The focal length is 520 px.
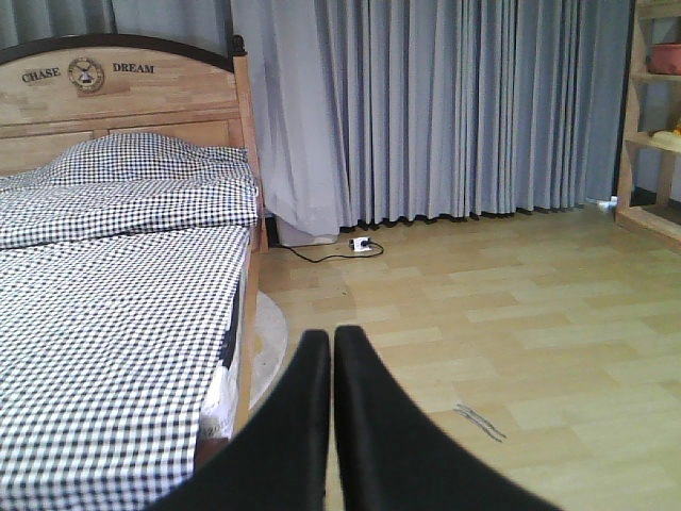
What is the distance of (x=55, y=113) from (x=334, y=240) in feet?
5.01

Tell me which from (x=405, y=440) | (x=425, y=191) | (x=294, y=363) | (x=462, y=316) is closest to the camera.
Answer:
(x=405, y=440)

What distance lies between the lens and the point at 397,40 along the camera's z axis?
2.84m

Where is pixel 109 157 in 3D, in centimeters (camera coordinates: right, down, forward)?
(-98.5, -34.1, 237.7)

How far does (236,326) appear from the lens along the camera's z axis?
118.5 cm

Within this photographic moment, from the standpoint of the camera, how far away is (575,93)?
9.823ft

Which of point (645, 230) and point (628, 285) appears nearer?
point (628, 285)

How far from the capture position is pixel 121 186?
2051mm

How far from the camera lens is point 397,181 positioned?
3.08 meters

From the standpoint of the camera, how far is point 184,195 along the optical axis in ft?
6.17

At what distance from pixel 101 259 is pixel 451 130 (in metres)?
2.10

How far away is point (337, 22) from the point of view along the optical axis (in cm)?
276.7

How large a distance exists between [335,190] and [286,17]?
2.970ft

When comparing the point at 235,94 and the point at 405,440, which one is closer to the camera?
the point at 405,440

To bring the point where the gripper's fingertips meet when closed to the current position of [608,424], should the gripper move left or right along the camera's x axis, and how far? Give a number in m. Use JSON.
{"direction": "right", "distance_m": 0.768}

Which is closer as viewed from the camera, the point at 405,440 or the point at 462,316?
the point at 405,440

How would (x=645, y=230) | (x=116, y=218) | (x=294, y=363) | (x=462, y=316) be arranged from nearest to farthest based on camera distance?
(x=294, y=363) < (x=116, y=218) < (x=462, y=316) < (x=645, y=230)

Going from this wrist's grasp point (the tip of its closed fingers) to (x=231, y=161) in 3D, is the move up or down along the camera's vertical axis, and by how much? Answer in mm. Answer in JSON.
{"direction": "up", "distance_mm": 386}

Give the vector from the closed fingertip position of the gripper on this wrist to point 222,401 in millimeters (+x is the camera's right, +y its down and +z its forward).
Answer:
(-184, 261, 795)

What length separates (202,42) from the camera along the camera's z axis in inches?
104.60

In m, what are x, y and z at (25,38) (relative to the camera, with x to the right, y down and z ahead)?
(-1.474, -0.942, 2.577)

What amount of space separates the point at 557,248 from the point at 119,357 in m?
2.27

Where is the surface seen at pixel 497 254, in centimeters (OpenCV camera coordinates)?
(84.0, 10.9, 265.6)

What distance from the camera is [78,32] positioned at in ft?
8.52

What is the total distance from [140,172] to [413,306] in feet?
4.33

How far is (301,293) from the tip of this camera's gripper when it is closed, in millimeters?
2287

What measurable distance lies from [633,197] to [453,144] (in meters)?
1.09
